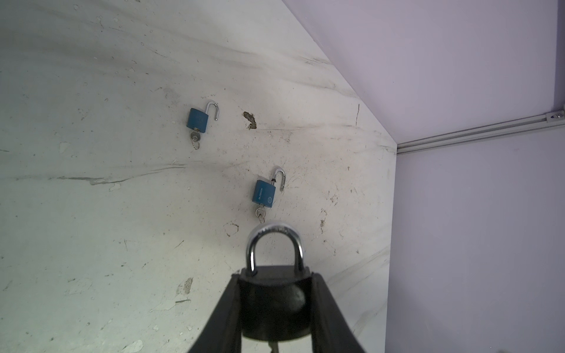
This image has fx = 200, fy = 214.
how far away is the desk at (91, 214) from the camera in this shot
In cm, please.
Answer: 20.5 cm or so.
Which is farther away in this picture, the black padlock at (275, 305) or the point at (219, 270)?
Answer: Looks like the point at (219, 270).
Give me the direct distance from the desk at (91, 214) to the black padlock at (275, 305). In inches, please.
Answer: About 9.0 in apart.
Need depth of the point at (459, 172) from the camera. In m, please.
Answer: The camera is 0.622 m from the point at (459, 172).
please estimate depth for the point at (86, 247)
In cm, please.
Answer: Around 20.0 cm.
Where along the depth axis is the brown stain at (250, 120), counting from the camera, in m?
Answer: It's 0.341 m away.
